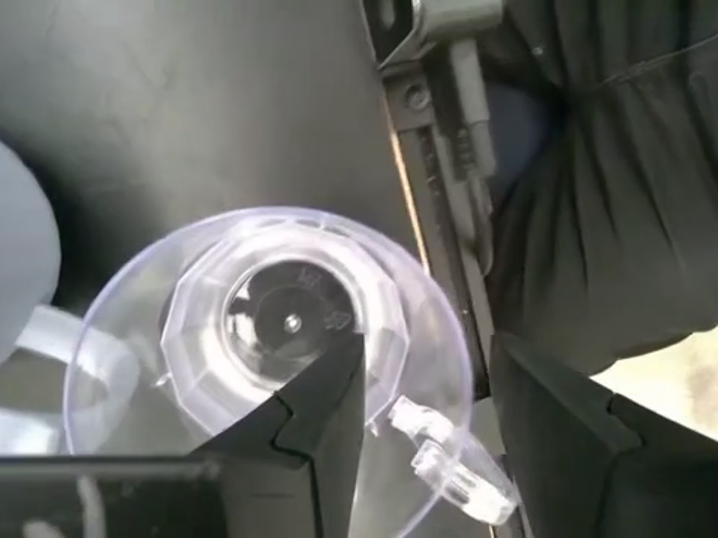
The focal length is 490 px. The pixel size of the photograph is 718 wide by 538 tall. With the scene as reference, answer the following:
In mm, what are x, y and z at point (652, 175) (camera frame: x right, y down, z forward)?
(267, -85, 423)

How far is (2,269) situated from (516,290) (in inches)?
16.60

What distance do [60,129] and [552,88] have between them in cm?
46.9

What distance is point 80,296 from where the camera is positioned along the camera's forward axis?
0.165m

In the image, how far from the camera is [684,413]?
3.806 feet

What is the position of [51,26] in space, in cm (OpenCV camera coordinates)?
(-9.4, -7.5, 15.3)

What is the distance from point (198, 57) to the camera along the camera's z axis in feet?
0.522

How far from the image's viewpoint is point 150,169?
162 mm

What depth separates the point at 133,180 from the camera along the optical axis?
162mm

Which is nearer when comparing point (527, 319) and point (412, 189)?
point (412, 189)

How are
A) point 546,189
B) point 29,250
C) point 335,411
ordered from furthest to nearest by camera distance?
point 546,189
point 29,250
point 335,411

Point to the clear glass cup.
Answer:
(269, 336)

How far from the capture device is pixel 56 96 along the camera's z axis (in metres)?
0.156

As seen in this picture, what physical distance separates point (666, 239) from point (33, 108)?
0.473 m

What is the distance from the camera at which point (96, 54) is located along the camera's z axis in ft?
0.511

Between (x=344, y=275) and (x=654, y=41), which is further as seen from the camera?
(x=654, y=41)

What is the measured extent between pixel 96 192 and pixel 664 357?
1.302 meters

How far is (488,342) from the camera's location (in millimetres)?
189
